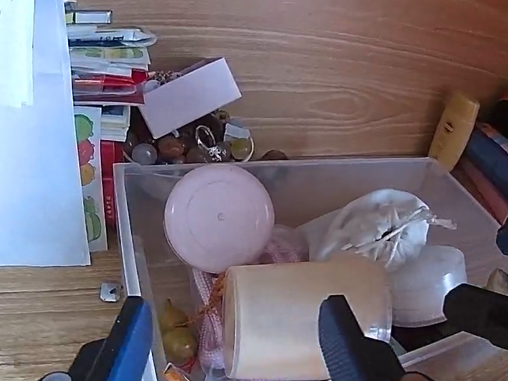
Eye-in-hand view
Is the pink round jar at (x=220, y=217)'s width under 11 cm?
Yes

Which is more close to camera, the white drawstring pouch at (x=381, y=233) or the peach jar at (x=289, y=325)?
The peach jar

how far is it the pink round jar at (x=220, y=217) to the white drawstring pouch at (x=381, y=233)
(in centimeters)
Approx. 10.3 cm

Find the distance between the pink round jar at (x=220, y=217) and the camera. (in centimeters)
Approx. 21.9 cm

